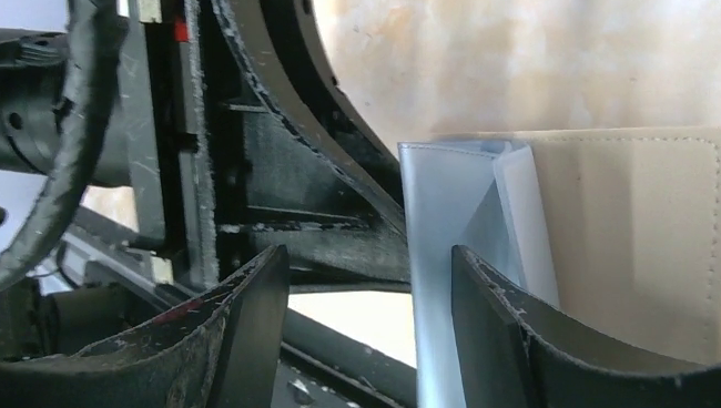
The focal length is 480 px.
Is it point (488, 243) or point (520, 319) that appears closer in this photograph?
point (520, 319)

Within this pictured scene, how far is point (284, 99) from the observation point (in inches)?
5.68

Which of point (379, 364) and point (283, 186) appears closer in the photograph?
point (283, 186)

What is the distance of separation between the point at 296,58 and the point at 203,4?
48mm

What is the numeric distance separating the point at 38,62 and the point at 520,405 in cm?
17.8

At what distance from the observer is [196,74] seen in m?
0.137

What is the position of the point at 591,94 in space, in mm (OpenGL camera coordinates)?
(93, 44, -188)

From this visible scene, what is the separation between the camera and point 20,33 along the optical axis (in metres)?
0.171

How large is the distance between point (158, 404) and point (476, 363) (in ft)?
0.235

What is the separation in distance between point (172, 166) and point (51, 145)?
50 mm

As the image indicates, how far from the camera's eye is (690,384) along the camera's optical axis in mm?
40

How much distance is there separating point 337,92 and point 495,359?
122mm

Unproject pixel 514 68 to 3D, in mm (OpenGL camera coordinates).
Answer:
(69, 61, -211)

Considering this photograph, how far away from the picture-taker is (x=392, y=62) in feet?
0.847

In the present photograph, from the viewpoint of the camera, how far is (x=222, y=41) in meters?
0.141

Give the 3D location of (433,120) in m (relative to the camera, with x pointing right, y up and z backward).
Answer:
(0.037, 0.042, -0.240)

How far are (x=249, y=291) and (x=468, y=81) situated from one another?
163 mm

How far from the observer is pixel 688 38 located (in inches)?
6.49

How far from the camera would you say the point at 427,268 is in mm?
152

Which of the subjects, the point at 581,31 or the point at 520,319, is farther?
the point at 581,31

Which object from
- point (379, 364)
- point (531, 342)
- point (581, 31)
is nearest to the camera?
point (531, 342)

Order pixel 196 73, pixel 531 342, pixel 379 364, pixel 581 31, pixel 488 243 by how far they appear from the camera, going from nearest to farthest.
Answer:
pixel 531 342 < pixel 196 73 < pixel 488 243 < pixel 581 31 < pixel 379 364

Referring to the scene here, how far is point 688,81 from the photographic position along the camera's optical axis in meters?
0.165
